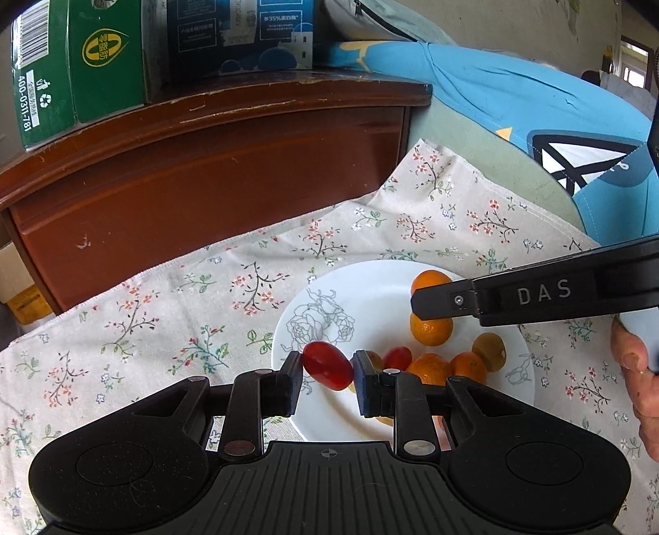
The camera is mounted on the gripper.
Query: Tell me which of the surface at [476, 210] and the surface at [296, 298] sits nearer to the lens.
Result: surface at [296, 298]
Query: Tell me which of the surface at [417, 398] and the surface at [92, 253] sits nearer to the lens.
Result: surface at [417, 398]
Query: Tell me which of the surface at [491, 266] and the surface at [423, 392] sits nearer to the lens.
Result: surface at [423, 392]
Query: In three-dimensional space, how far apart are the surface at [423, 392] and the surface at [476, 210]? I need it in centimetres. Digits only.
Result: 27.9
